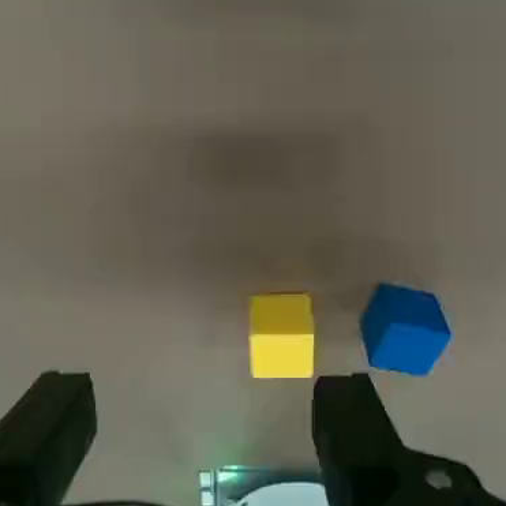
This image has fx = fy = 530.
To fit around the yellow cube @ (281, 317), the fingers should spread 0.05 m.
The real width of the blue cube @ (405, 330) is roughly 0.07 m.
